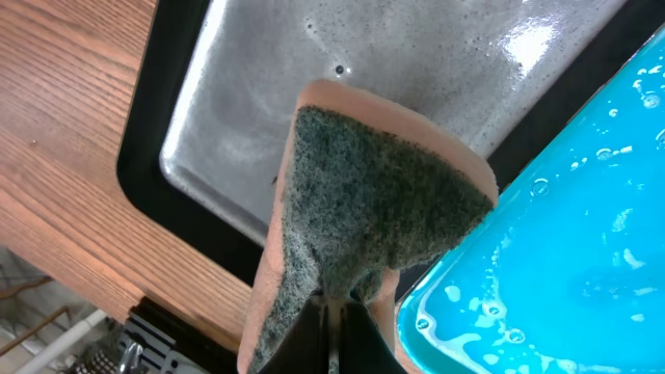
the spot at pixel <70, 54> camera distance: 0.241 m
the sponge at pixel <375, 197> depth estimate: 0.099 m
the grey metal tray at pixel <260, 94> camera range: 0.206 m
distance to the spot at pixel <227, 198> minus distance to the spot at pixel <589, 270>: 0.048 m
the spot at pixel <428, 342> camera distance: 0.238 m
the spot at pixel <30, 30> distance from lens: 0.244 m
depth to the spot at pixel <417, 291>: 0.222 m
